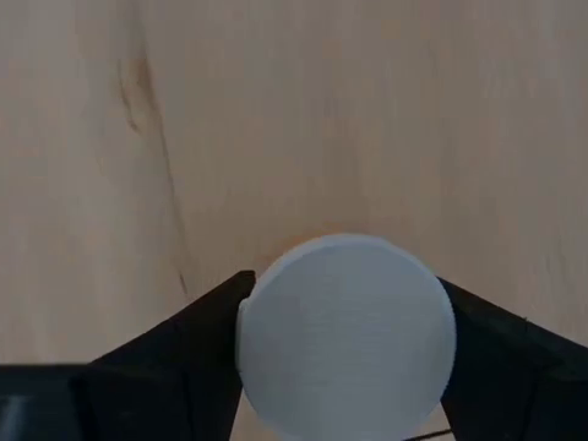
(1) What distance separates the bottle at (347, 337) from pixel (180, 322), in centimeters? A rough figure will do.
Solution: 3 cm.
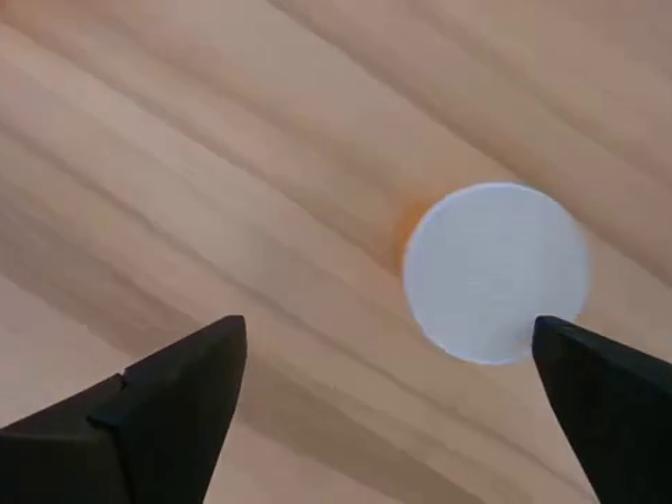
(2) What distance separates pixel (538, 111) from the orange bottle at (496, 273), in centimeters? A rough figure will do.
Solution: 9 cm.
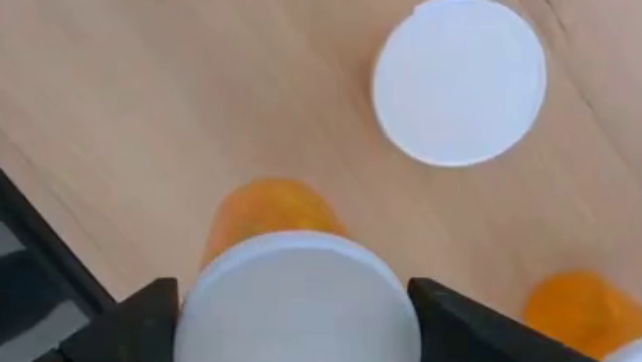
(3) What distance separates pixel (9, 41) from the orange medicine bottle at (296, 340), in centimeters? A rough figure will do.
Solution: 19 cm.
